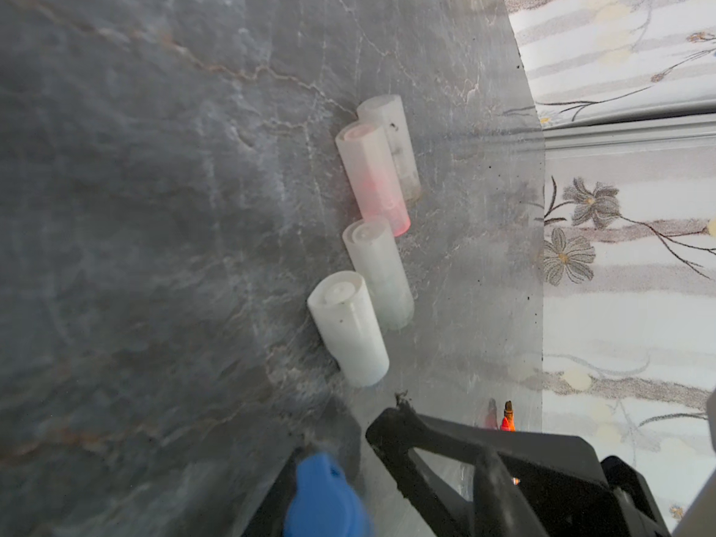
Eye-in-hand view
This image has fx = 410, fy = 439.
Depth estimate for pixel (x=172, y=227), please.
That's 8 cm.
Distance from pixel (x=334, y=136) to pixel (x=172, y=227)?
Around 6 cm, point to point.
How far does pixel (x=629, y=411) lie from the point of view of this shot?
Close to 67 cm.
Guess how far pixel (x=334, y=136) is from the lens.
12 cm or so.
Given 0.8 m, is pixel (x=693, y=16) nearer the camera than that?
Yes
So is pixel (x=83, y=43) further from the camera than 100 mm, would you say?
No
